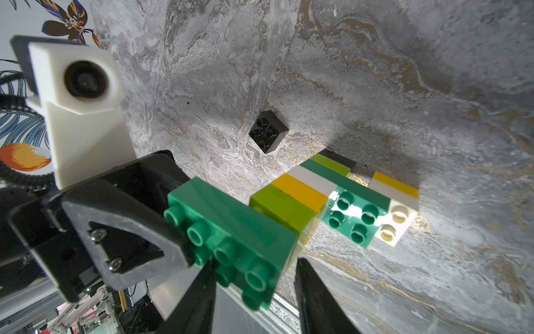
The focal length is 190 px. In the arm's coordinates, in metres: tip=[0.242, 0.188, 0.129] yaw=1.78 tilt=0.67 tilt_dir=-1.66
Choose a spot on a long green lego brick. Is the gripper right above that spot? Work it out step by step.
Long green lego brick: at (232, 234)
Where the gripper would land: (260, 269)
Offset right in the picture ≈ -0.004 m
Offset up in the picture ≈ 0.026 m
Picture right, in the arm's axes = (cos(yaw), sin(yaw)) = (cos(1.78), sin(1.78)) = (-0.208, 0.978)
Picture up, in the arm's axes = (-sin(yaw), cos(yaw)) = (-0.978, -0.208)
Move = offset right × picture right + offset up × picture up = -0.004 × (-0.208, 0.978) + 0.026 × (-0.978, -0.208) = (-0.025, -0.009) m
New position = tip + move = (0.242, 0.188) + (-0.025, -0.009) = (0.217, 0.179) m
Length of the move = √((-0.025)² + (-0.009)²) = 0.027 m
Lined up (within 0.02 m)? 0.027 ≥ 0.02, so no
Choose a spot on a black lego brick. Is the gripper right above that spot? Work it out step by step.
Black lego brick: at (267, 132)
Where the gripper would land: (260, 269)
Offset right in the picture ≈ -0.068 m, ignoring height (the point only appears right of the landing spot because of the viewpoint)
Offset up in the picture ≈ 0.049 m
Picture right, in the arm's axes = (cos(yaw), sin(yaw)) = (cos(1.78), sin(1.78)) = (-0.208, 0.978)
Picture up, in the arm's axes = (-sin(yaw), cos(yaw)) = (-0.978, -0.208)
Move = offset right × picture right + offset up × picture up = -0.068 × (-0.208, 0.978) + 0.049 × (-0.978, -0.208) = (-0.034, -0.077) m
New position = tip + move = (0.242, 0.188) + (-0.034, -0.077) = (0.208, 0.111) m
Length of the move = √((-0.034)² + (-0.077)²) = 0.084 m
Lined up (within 0.02 m)? 0.084 ≥ 0.02, so no
